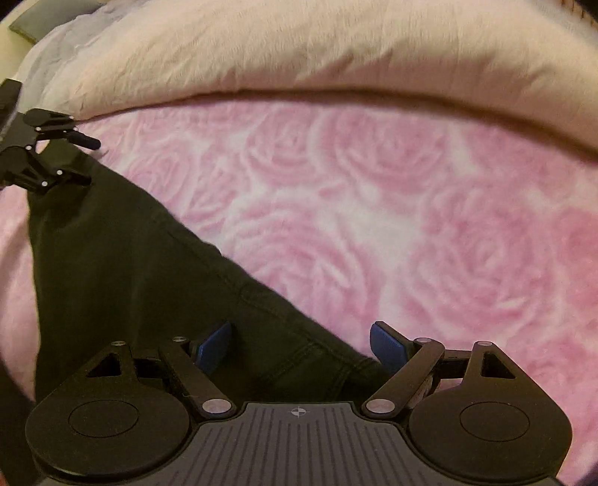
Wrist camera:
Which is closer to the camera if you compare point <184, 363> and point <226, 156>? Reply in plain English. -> That would be point <184, 363>.
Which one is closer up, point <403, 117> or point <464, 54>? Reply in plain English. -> Point <464, 54> is nearer.
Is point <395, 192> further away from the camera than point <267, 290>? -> Yes
